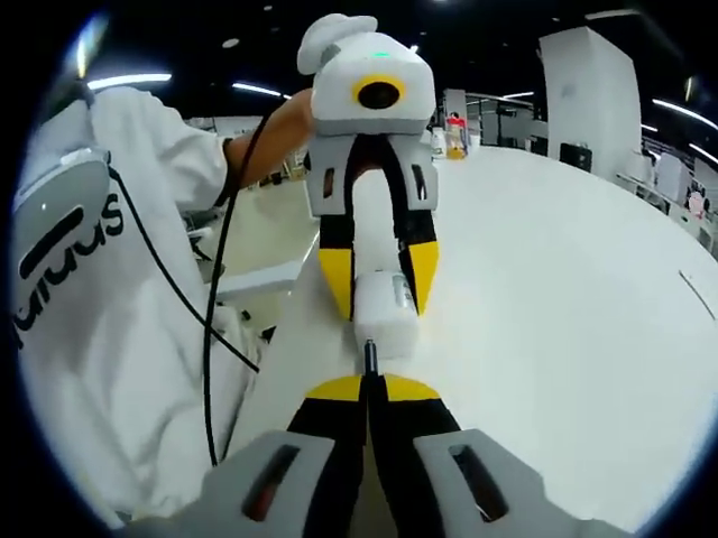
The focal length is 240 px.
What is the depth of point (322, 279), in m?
0.222
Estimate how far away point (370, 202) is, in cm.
40.9
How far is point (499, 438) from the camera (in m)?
0.085
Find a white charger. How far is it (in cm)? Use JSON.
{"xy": [385, 308], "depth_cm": 13.3}
